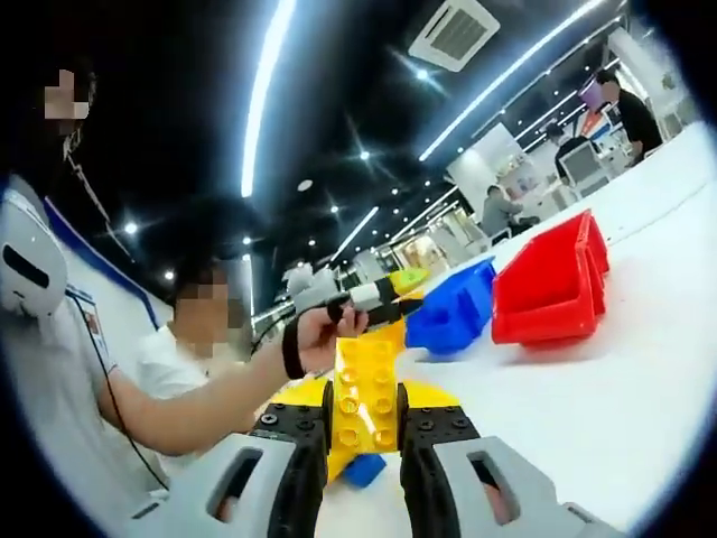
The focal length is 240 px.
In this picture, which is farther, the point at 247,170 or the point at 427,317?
the point at 247,170

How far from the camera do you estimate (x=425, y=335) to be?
322mm

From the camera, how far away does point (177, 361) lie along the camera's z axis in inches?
15.72

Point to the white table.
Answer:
(605, 415)

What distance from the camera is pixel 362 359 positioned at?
0.387 feet

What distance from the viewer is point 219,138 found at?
1719 mm

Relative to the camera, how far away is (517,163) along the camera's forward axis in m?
2.90

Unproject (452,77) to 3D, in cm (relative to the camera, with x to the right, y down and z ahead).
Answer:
(115.4, -252.2, 215.8)

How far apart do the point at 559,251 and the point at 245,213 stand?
3.50 meters

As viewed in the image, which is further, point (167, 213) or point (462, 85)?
point (462, 85)

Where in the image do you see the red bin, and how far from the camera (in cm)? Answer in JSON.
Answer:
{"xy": [549, 286], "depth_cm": 23.4}

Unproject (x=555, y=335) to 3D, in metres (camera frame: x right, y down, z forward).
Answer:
(0.163, 0.055, 0.147)

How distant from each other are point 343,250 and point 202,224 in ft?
10.74

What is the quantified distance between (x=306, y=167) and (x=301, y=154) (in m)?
0.28

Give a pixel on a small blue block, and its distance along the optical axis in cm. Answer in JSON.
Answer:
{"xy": [361, 469], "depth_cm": 13.5}

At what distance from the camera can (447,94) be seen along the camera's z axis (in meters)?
2.48

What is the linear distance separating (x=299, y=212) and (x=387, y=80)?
2504mm

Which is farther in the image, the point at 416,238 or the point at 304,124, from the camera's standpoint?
the point at 416,238

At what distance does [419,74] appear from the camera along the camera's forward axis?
2.02 m

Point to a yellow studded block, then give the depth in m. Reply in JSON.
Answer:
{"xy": [361, 364], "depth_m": 0.116}

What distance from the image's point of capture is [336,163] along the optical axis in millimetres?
3094

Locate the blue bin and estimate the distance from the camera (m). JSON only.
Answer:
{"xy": [454, 314], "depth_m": 0.286}
